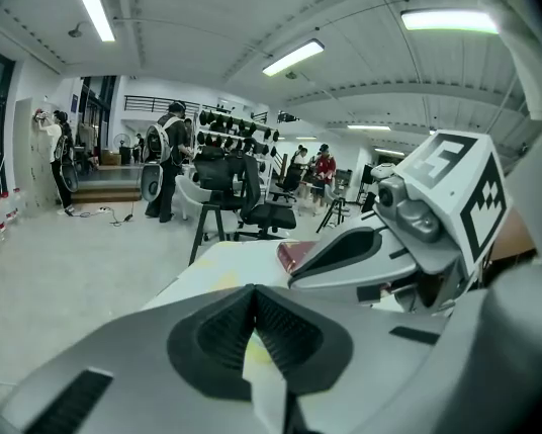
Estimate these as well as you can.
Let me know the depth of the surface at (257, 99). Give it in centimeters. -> The camera is 333.5 centimeters from the surface at (257, 99).
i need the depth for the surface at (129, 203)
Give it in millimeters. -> Approximately 1999 millimeters.
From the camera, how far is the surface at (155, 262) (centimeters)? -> Maybe 116.3 centimeters.
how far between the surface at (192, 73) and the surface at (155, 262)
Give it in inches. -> About 149.2 inches.
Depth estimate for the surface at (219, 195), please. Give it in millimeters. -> About 1401 millimeters.
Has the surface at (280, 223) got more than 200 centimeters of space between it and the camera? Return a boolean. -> False
